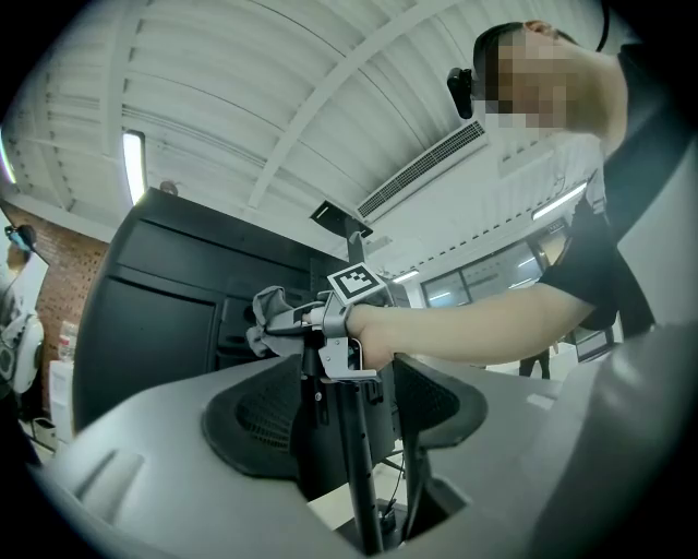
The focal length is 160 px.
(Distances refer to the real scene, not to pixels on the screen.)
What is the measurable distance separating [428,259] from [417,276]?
0.575 m

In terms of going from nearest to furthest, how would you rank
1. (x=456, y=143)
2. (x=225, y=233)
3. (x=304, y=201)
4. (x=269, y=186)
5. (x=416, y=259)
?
(x=225, y=233) → (x=456, y=143) → (x=269, y=186) → (x=304, y=201) → (x=416, y=259)

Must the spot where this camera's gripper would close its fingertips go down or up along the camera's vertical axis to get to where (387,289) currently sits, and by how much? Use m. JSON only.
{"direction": "up", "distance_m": 0.034}

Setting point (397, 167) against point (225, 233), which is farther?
point (397, 167)

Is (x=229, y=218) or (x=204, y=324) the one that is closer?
(x=204, y=324)

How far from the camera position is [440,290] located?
3.651 meters

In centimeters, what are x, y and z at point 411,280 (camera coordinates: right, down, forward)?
(164.7, 9.7, 405.5)

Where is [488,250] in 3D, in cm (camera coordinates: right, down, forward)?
(305.3, -55.8, 292.3)

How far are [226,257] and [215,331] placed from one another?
172 mm

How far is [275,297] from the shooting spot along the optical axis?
26.6 cm

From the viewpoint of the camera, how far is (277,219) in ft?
6.422

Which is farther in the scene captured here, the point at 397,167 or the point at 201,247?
the point at 397,167

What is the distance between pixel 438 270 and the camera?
364.7 centimetres

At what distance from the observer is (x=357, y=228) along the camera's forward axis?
0.603 meters

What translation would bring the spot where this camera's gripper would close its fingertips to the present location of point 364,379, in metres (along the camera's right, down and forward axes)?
(0.012, 0.066, 0.062)

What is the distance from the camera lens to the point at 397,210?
1653mm

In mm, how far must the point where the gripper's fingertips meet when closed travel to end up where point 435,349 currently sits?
98

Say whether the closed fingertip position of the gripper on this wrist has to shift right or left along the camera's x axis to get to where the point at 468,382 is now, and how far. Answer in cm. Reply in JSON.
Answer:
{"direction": "right", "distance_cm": 3.6}

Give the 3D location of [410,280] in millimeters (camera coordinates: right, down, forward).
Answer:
(1625, 97, 4075)

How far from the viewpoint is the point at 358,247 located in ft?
1.843

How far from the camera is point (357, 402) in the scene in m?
0.265

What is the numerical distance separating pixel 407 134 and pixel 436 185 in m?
0.545

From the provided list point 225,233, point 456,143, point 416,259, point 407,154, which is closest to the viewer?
point 225,233

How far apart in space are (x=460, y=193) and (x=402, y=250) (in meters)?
1.650

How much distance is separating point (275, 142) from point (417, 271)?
2831 millimetres

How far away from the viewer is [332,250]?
256.0 cm

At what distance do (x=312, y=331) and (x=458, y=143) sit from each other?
5.572 feet
